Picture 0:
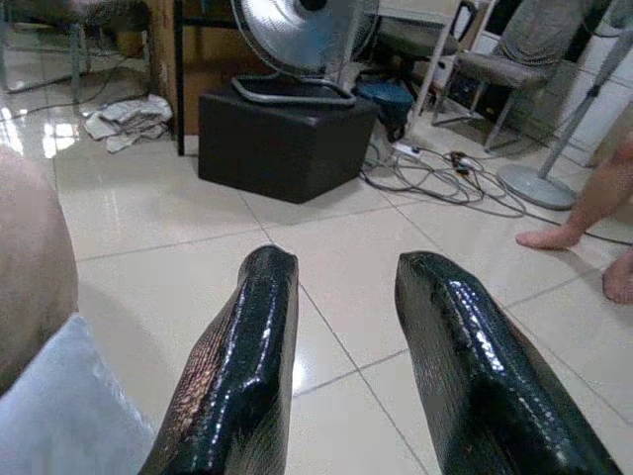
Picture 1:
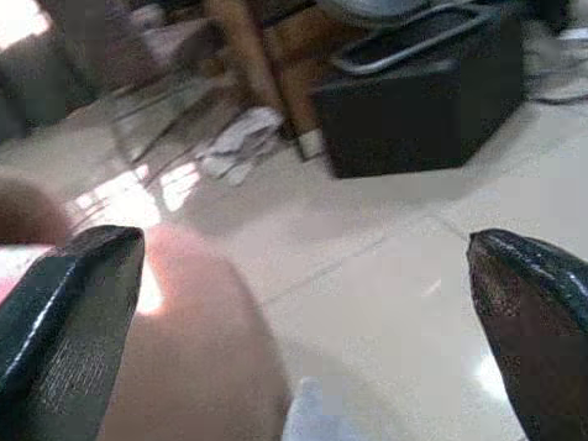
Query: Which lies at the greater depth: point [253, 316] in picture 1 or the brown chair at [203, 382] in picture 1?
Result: Of point [253, 316] in picture 1 and the brown chair at [203, 382] in picture 1, the one farther from the camera is point [253, 316] in picture 1.
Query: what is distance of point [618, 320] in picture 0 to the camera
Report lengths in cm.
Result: The camera sees point [618, 320] in picture 0 at a depth of 115.3 centimetres.
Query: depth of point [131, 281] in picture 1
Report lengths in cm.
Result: The range from the camera to point [131, 281] in picture 1 is 9.7 centimetres.
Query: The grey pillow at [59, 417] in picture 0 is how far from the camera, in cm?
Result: Looking through the camera, the grey pillow at [59, 417] in picture 0 is about 40.1 centimetres away.
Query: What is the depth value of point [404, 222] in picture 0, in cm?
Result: The distance between the camera and point [404, 222] in picture 0 comes out to 134.0 centimetres.
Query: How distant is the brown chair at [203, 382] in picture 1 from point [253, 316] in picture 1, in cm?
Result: The actual distance between point [253, 316] in picture 1 and the brown chair at [203, 382] in picture 1 is close to 14.4 centimetres.
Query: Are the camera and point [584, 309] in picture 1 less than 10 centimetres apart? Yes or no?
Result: Yes.
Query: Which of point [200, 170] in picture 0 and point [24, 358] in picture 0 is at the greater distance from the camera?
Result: Of point [200, 170] in picture 0 and point [24, 358] in picture 0, the camera is farther from point [200, 170] in picture 0.
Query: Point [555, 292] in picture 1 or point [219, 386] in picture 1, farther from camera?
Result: Checking point [555, 292] in picture 1 against point [219, 386] in picture 1, the farther from the camera turns out to be point [219, 386] in picture 1.
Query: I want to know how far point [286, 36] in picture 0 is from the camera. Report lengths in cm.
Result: The photo places point [286, 36] in picture 0 at a depth of 112.9 centimetres.
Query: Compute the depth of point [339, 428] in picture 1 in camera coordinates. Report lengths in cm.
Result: Point [339, 428] in picture 1 has a depth from the camera of 56.9 centimetres.
